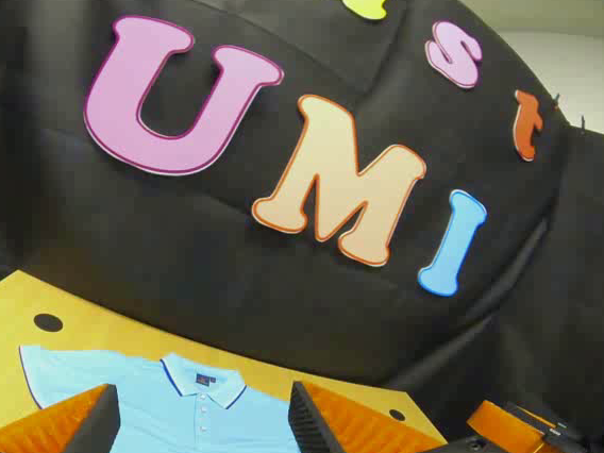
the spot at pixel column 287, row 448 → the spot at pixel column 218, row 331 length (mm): 305
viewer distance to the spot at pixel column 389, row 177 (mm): 664
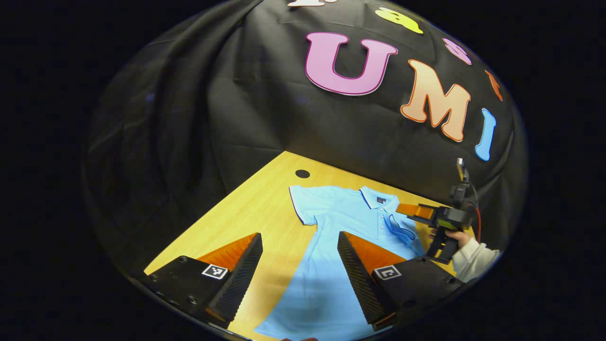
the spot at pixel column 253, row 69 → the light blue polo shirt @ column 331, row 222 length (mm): 683
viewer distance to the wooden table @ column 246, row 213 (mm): 342
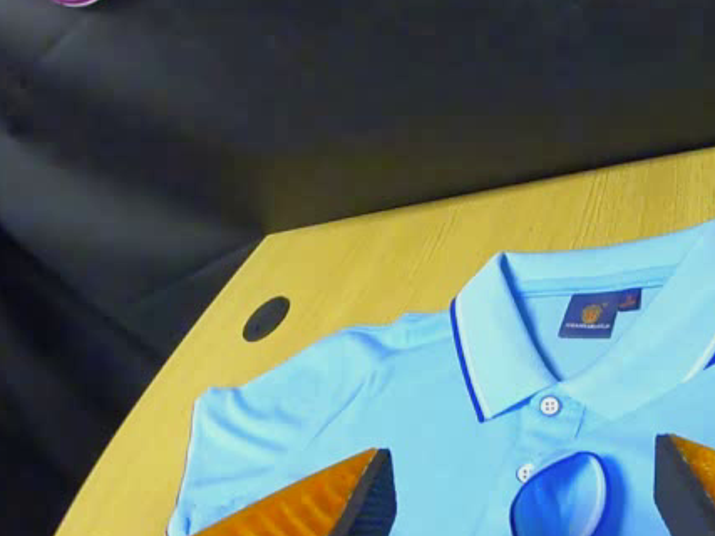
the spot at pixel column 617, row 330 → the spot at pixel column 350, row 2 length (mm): 273
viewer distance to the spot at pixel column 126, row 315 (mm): 750
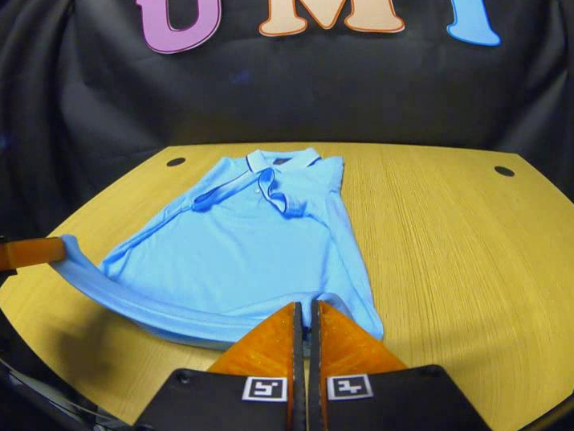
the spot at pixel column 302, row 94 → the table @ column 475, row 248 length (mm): 547
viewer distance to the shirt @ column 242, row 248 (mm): 341
